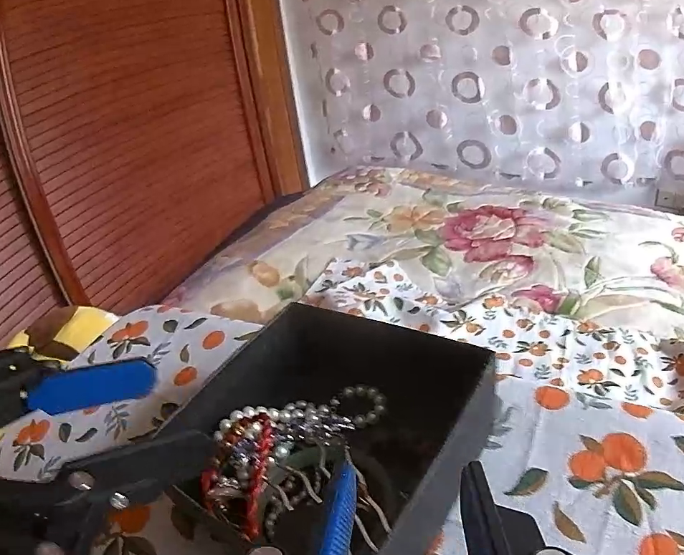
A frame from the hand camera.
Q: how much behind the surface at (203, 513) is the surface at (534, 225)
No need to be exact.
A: 86 centimeters
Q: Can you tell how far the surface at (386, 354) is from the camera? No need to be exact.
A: 23 centimeters
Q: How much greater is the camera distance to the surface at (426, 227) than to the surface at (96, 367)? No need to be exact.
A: 93 centimeters
